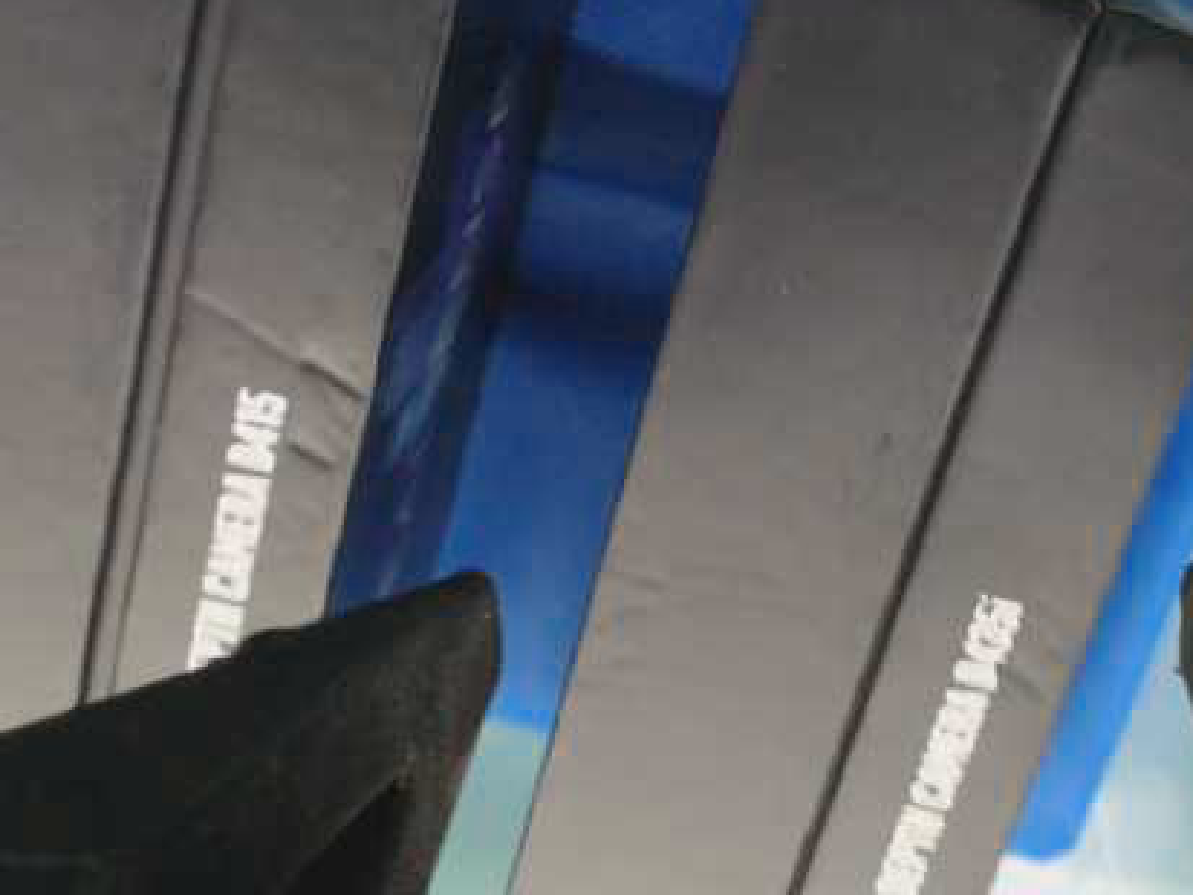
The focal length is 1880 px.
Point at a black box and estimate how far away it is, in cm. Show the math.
Pixel: (902, 70)
Edges: (625, 483), (899, 575)
Apparent span = sqrt((899 - 625)^2 + (575 - 483)^2) = 289 px
Real span: about 3.0 cm
Depth = focal length * real span / apparent span = 1880 * 3.0 / 289 = 19.5 cm
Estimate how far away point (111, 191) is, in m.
0.187
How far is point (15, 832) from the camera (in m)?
0.097
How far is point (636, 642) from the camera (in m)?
0.203
